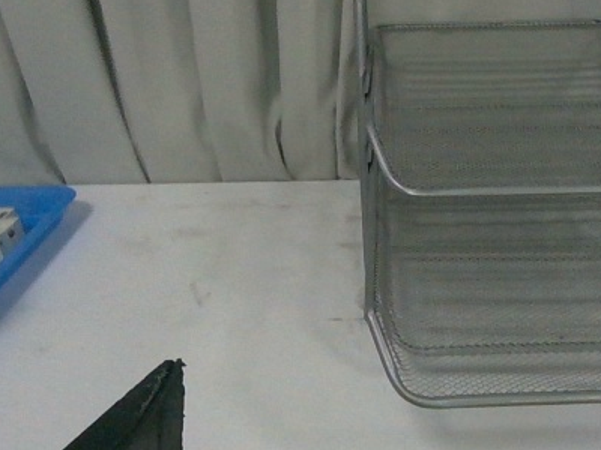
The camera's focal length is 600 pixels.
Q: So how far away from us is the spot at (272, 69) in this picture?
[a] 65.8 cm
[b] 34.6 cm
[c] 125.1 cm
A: [a] 65.8 cm
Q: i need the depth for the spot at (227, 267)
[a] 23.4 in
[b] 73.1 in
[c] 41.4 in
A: [a] 23.4 in
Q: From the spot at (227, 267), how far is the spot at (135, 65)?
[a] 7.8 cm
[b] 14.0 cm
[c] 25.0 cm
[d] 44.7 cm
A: [c] 25.0 cm
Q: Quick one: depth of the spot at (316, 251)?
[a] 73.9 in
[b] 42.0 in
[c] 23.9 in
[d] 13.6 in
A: [c] 23.9 in
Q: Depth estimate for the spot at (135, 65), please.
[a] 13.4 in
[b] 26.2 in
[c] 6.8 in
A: [b] 26.2 in
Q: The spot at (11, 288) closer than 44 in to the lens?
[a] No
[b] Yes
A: [b] Yes
